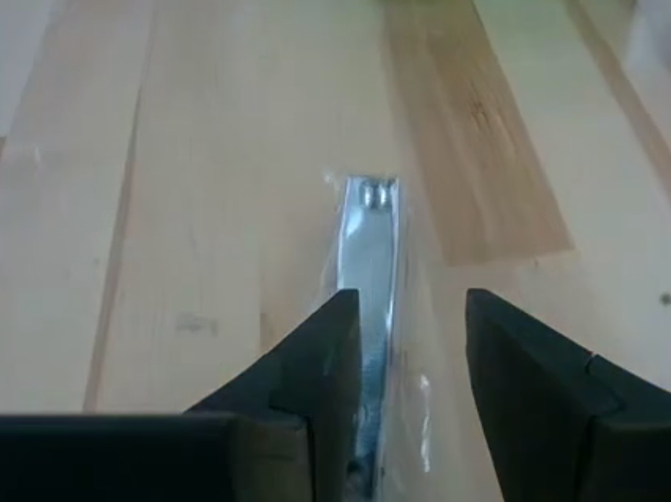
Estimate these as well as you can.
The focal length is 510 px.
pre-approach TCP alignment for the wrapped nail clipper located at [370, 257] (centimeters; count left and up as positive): [1.1, 0.1]
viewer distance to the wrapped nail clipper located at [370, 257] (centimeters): 13.4
